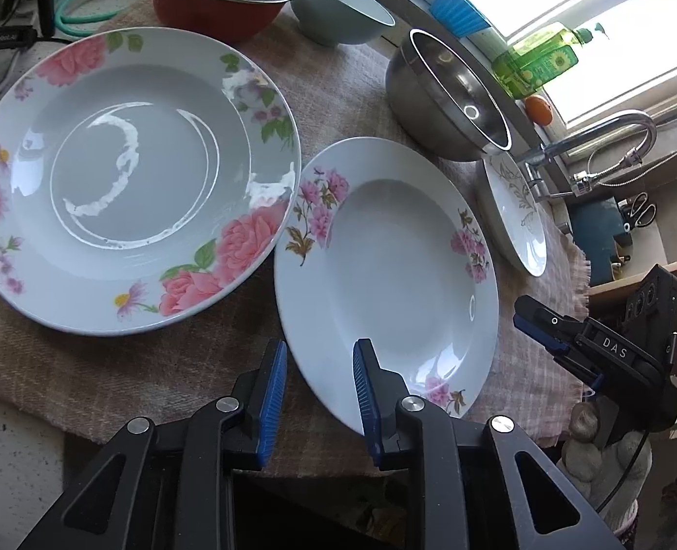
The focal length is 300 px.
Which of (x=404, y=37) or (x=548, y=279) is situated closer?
(x=404, y=37)

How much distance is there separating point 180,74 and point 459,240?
0.238 meters

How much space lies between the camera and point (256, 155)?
0.476 feet

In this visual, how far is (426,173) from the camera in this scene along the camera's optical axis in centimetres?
22.0

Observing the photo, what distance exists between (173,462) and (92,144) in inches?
6.39

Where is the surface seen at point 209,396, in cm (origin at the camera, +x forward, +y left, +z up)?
(12.9, 6.2, -6.0)

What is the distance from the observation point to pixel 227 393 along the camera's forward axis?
0.440ft

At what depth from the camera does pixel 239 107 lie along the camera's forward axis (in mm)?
145

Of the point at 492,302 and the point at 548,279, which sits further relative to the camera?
the point at 548,279

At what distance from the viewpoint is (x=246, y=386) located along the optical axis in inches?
3.34

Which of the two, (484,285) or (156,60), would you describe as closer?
(156,60)

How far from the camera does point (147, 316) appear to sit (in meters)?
0.095

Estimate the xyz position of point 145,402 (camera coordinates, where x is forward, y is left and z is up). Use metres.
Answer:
(0.111, 0.090, -0.061)

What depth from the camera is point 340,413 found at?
13.1 centimetres

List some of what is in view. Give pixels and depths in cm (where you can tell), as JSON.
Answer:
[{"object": "pale blue bowl", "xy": [340, 10]}, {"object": "larger rose-patterned plate", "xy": [130, 174], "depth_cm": 12.4}, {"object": "pink-flowered deep plate", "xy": [388, 278], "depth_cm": 19.8}, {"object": "faucet", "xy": [593, 140]}]

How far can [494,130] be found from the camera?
0.863 feet

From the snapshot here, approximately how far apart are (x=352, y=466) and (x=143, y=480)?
0.152 meters

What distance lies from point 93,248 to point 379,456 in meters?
0.140
